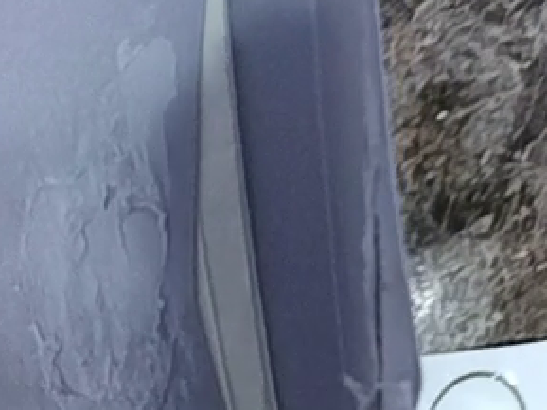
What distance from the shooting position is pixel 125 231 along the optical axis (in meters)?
0.114

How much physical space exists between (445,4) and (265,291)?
0.249 feet

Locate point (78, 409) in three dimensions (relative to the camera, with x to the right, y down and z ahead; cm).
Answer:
(-3.6, 3.7, 11.1)

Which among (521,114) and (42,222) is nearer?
(42,222)

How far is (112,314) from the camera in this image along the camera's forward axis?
0.113m

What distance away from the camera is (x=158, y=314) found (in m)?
0.116

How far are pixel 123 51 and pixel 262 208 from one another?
0.127 ft

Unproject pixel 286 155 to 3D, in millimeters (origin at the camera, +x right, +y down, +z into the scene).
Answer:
(3, -9, 124)

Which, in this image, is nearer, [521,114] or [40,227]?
[40,227]

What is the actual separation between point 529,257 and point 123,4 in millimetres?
111

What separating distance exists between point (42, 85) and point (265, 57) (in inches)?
1.67

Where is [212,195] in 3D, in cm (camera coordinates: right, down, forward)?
(-1.1, -0.2, 11.9)

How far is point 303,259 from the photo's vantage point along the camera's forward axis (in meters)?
0.126

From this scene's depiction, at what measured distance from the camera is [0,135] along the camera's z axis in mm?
104

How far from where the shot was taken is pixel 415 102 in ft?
0.451

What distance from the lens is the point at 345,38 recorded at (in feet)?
0.412

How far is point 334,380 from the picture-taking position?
129 millimetres

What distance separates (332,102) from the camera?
0.126 metres

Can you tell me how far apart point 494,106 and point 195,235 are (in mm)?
78
